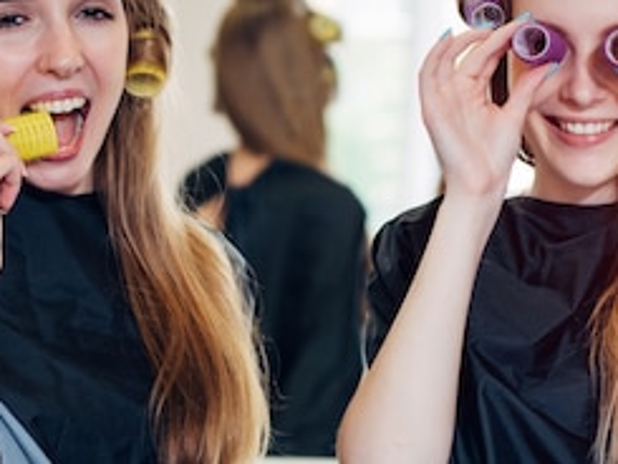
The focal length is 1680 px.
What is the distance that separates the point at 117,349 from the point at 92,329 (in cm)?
3

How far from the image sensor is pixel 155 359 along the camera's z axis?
1.55m

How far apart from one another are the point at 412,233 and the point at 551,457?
251mm

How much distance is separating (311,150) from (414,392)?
2.59 feet

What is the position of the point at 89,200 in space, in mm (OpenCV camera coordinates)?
(-209, -30, 1599)

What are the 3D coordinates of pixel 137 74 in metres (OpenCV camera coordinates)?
(-0.16, -0.15, 1.58)

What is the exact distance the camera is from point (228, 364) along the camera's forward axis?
5.21 ft

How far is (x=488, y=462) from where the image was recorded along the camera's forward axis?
1417mm

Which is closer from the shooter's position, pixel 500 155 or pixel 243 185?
pixel 500 155

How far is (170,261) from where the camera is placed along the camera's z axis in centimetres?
160

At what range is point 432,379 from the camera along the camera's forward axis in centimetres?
137

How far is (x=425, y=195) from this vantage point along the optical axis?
83.1 inches

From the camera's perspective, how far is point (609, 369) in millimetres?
1408

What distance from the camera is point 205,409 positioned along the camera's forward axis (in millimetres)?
1544

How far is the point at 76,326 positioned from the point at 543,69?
0.48 metres

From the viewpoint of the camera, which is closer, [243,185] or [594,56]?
[594,56]

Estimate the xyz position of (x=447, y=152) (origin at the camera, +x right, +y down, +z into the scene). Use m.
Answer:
(0.12, -0.07, 1.40)

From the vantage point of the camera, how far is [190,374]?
5.10 ft

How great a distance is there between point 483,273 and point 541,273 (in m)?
0.05

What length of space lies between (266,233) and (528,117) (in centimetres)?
70
